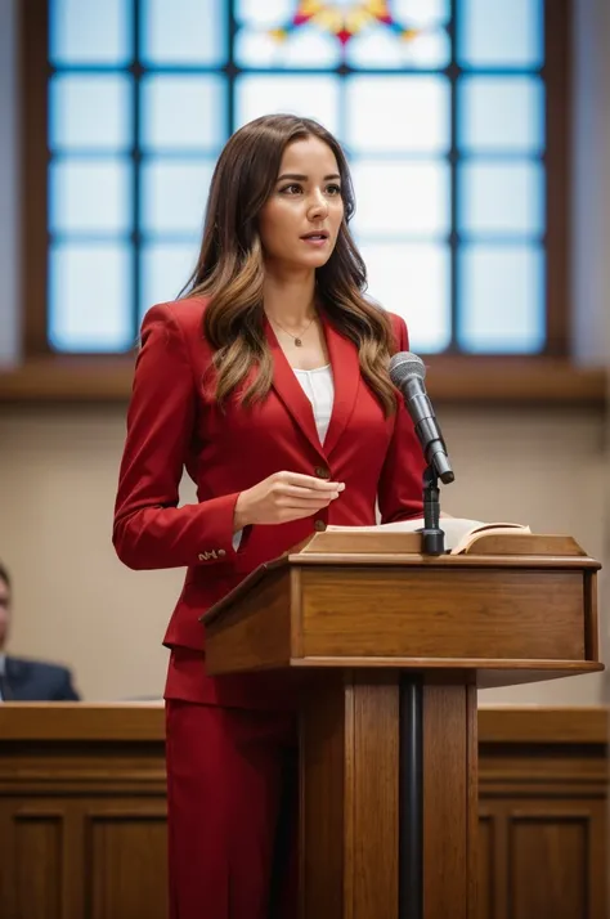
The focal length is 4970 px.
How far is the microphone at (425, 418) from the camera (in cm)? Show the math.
Edges: (406, 352), (442, 482)
Real size parallel to the image plane ≈ 16.7 cm
Apparent size = √((442 - 406)² + (482 - 352)²) = 135 px
Distance = focal length × real size / apparent size = 4970 × 16.7 / 135 = 614.8 cm
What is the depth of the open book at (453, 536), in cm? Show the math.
Edges: (327, 526), (530, 533)
Real size parallel to the image plane ≈ 24.9 cm
Apparent size = √((530 - 327)² + (533 - 526)²) = 203 px
Distance = focal length × real size / apparent size = 4970 × 24.9 / 203 = 609.6 cm
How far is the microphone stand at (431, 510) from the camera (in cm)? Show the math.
Edges: (430, 465), (430, 555)
Real size parallel to the image plane ≈ 11.1 cm
Apparent size = 555 - 465 = 90 px
Distance = focal length × real size / apparent size = 4970 × 11.1 / 90 = 613.0 cm
